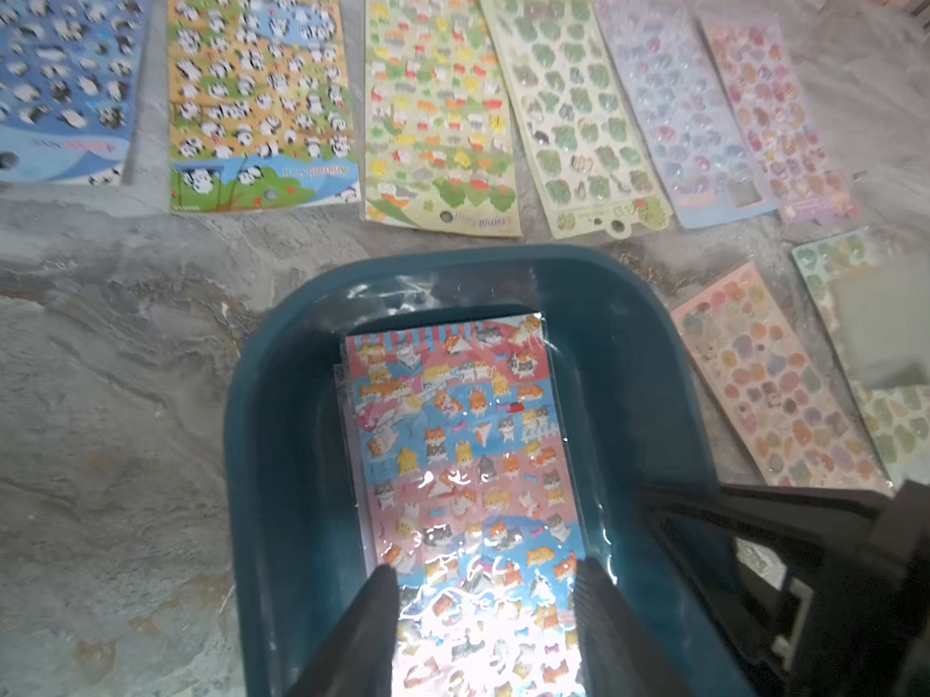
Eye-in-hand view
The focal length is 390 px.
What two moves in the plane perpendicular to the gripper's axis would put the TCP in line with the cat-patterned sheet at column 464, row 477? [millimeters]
Left by 11 mm and down by 39 mm.

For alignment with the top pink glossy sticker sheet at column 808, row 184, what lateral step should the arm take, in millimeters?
Right by 266 mm.

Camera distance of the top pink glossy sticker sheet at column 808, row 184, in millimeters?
Roughly 323 mm.

